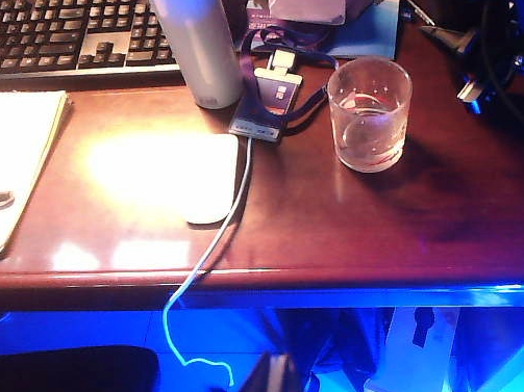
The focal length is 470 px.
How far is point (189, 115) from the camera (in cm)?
56.1
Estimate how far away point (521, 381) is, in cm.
118.2
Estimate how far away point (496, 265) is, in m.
0.428
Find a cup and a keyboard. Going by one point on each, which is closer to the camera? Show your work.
Cup: at (370, 88), depth: about 48.5 cm
Keyboard: at (57, 33), depth: about 61.6 cm
Comparison: 48.5 < 61.6
Closer to the camera: cup
